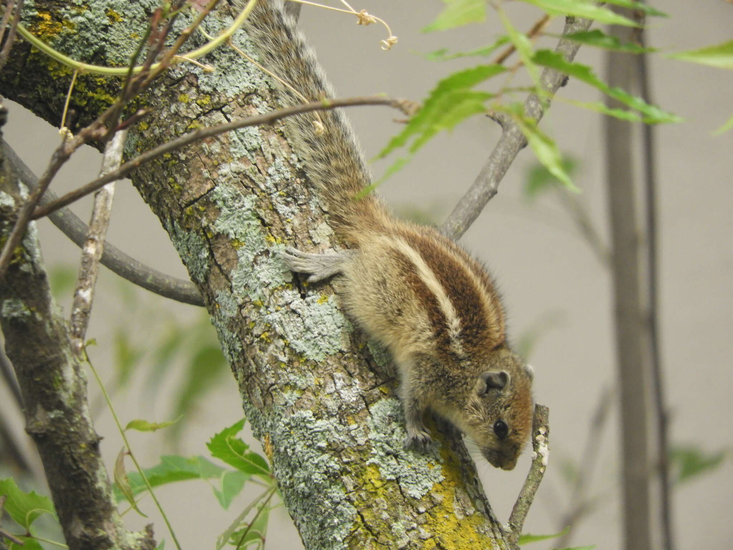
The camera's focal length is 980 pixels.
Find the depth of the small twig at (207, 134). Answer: About 43.8 centimeters
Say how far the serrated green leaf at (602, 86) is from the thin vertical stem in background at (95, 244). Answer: About 27.9 centimeters
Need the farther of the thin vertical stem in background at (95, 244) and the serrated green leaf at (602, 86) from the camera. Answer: The thin vertical stem in background
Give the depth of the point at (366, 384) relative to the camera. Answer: About 65.9 centimeters
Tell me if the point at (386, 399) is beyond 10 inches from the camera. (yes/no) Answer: Yes
